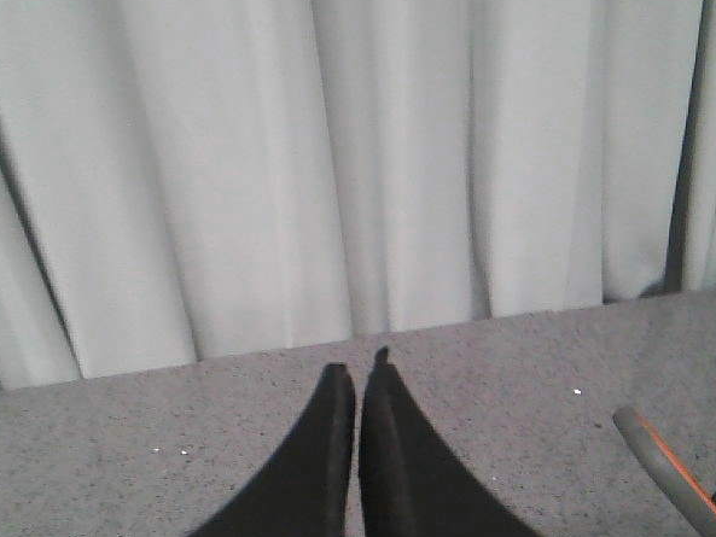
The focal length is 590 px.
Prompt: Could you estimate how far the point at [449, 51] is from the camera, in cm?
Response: About 51.7cm

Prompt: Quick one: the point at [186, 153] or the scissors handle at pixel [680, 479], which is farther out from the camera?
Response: The point at [186, 153]

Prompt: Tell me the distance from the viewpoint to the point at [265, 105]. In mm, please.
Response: About 475mm

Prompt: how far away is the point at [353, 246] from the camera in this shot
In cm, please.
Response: About 59.9cm

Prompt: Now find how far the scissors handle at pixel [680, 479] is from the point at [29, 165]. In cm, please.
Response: About 47.3cm

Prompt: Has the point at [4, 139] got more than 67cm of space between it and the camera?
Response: Nope

